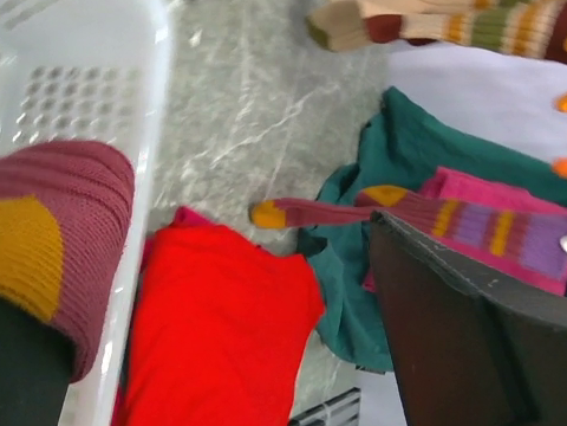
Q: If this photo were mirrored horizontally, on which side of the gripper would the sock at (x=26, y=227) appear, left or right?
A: Right
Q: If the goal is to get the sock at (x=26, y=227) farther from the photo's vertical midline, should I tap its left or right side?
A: Right
